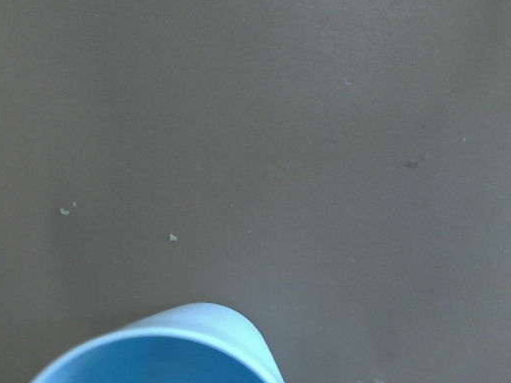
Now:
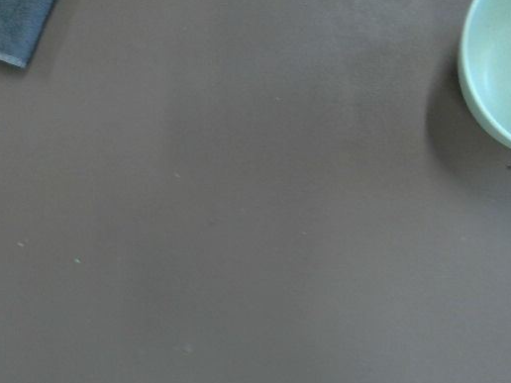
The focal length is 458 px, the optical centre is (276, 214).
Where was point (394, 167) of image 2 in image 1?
out of view
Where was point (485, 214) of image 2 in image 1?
out of view
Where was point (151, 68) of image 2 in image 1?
out of view
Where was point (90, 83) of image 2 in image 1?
out of view
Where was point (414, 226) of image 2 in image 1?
out of view
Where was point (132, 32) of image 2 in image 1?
out of view
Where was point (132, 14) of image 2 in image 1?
out of view
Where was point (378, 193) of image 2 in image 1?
out of view
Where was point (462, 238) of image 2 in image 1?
out of view
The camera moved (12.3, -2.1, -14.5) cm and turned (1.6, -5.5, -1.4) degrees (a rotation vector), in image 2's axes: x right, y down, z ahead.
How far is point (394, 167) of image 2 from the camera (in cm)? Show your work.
Same point in image 1: out of view, so can't triangulate
Depth: about 32.2 cm
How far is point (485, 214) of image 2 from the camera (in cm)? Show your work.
Same point in image 1: out of view, so can't triangulate
Depth: about 31.6 cm
